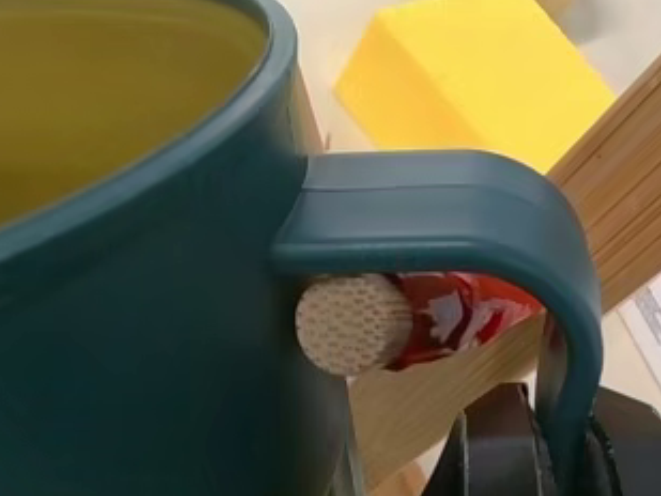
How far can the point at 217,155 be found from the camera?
6.4 cm

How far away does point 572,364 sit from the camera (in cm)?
7.4

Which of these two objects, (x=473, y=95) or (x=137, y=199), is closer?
(x=137, y=199)

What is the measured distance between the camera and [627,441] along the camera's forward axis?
7.5 centimetres

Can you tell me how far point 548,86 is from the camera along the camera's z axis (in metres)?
0.37

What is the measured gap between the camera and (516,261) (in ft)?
0.22

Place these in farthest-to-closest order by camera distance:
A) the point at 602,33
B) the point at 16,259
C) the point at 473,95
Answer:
the point at 602,33, the point at 473,95, the point at 16,259

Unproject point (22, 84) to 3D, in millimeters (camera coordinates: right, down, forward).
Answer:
(-35, -18, 106)

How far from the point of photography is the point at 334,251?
0.232ft

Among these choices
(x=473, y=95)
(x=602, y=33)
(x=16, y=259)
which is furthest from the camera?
(x=602, y=33)

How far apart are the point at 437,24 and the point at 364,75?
1.43 inches

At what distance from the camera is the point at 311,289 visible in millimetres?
75

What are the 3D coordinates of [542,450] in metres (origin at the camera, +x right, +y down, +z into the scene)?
(0.020, 0.019, 0.078)

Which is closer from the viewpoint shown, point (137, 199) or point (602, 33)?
point (137, 199)

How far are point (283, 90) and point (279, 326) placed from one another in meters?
0.02

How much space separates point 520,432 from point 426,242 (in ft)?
0.08

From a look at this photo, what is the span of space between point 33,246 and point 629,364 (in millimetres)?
351

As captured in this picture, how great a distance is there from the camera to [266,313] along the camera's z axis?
0.238ft

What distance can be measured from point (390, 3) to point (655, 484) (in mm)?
392

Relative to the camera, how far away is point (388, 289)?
0.07 meters

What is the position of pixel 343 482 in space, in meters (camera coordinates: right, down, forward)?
(0.001, 0.026, 0.093)
